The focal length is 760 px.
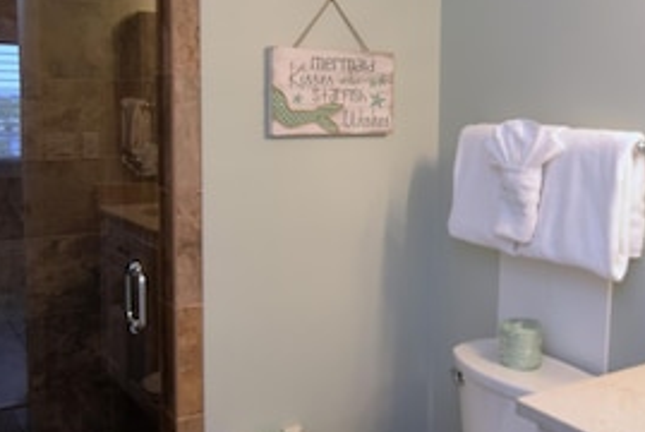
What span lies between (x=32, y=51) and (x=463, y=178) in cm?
180

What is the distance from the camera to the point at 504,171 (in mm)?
2030

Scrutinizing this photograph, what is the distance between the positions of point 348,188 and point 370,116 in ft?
0.79

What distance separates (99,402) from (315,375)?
1.25 metres

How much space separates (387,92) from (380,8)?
0.89 feet

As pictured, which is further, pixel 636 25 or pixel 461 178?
pixel 461 178

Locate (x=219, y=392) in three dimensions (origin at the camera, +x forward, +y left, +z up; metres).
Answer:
(2.31, 0.29, -0.51)

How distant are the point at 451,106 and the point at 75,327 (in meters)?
1.82

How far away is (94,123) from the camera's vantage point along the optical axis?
10.2 ft

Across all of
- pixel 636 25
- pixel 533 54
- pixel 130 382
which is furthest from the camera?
pixel 130 382

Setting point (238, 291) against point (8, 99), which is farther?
point (8, 99)

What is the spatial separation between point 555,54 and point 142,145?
1564mm

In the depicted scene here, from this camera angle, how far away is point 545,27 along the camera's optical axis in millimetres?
2101

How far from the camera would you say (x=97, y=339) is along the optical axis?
329cm

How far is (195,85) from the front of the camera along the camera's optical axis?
83.6 inches

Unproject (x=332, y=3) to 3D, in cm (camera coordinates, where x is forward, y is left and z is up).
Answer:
(230, -3, 66)

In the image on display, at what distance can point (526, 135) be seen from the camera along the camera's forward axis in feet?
6.50

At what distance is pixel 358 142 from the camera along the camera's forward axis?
2432 mm

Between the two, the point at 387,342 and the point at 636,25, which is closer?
the point at 636,25

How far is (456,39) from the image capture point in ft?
8.01

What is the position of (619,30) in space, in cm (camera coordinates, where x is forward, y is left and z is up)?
(187, -78, 49)

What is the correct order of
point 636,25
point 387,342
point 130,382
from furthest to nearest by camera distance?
point 130,382 → point 387,342 → point 636,25

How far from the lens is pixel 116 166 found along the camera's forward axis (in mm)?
3111
